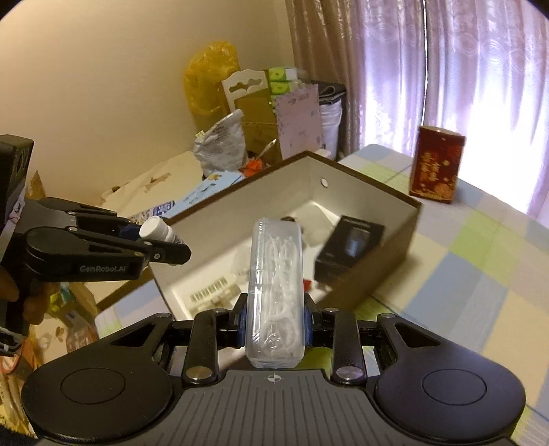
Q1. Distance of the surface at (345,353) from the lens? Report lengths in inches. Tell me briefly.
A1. Somewhere near 2.6 in.

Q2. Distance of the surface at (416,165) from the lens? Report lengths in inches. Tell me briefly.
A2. Somewhere near 17.8 in.

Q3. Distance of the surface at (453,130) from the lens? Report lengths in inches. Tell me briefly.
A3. Somewhere near 42.1 in.

